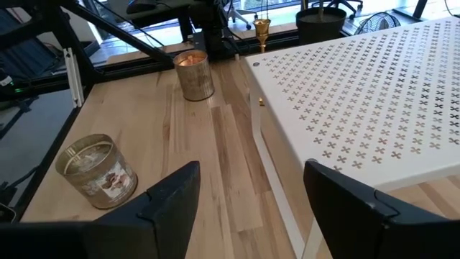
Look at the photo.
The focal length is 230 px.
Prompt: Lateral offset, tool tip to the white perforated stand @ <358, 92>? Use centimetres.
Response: Right: 11.7 cm.

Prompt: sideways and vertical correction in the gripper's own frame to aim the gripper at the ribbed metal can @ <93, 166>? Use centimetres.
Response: Left: 19.5 cm, down: 9.6 cm.

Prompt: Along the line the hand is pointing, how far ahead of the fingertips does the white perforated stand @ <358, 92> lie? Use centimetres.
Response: Around 14.2 cm.

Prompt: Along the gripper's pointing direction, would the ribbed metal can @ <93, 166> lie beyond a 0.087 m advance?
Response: Yes.

